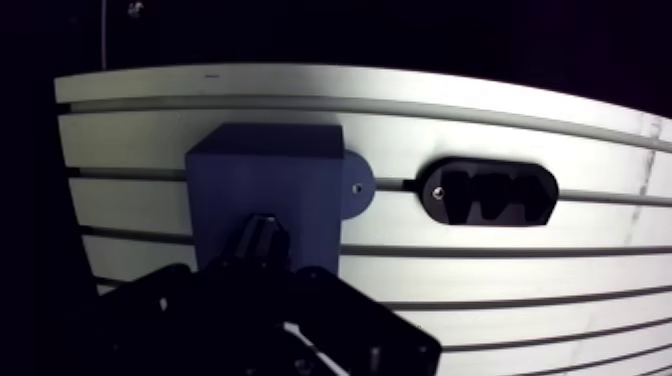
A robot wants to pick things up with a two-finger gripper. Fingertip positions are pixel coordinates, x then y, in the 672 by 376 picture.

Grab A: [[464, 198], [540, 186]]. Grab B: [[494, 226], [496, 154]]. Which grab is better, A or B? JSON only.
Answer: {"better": "B", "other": "too_narrow"}

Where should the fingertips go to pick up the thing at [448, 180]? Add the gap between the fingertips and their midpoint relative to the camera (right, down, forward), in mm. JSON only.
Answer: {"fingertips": [[497, 151], [508, 228]], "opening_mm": 58, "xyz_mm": [115, -4, 239]}

